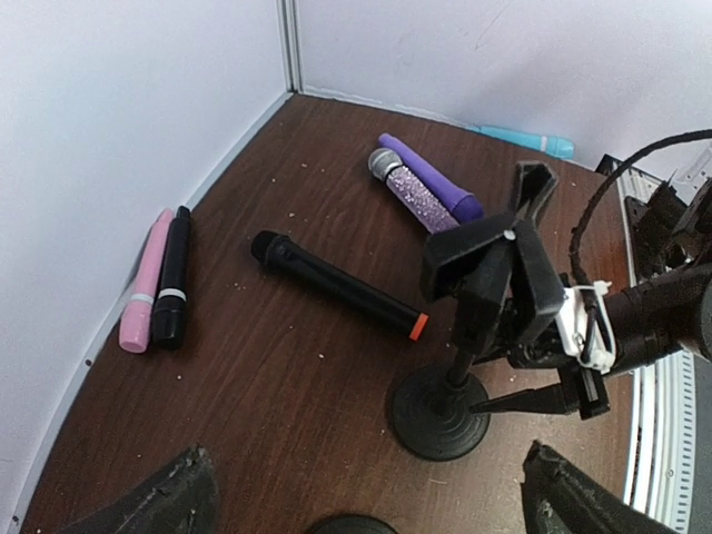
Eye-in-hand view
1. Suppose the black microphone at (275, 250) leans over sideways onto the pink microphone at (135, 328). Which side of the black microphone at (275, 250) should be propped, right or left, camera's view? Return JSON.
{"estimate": "left"}
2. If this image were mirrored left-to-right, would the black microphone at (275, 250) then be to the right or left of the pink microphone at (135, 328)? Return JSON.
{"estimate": "left"}
